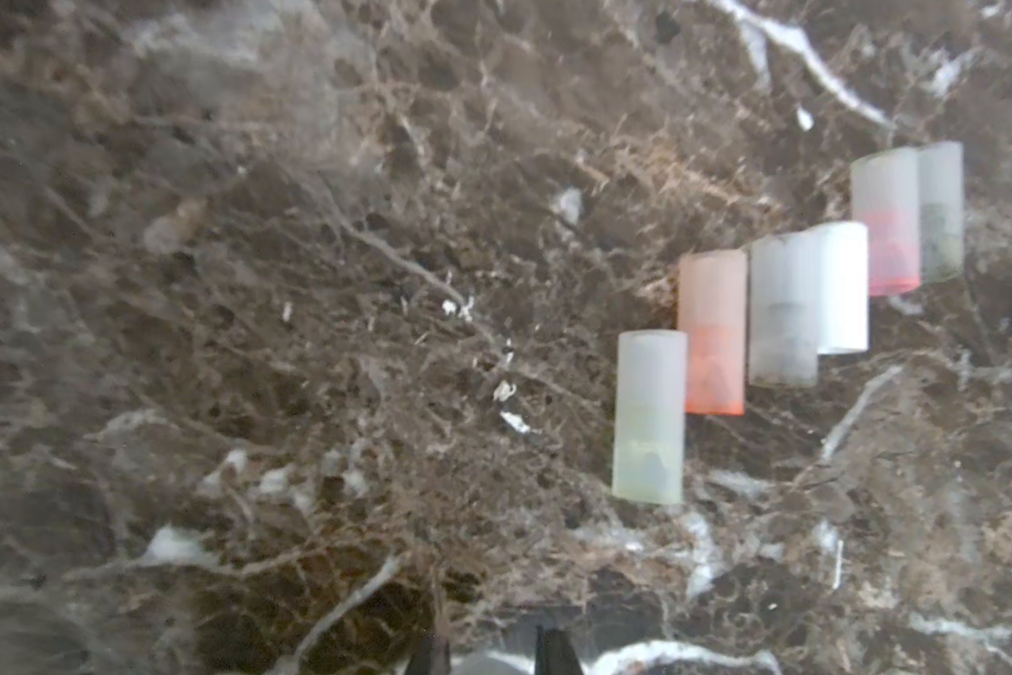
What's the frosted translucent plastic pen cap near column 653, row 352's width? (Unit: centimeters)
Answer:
1.5cm
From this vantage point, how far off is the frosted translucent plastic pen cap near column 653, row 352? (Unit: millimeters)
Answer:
117mm
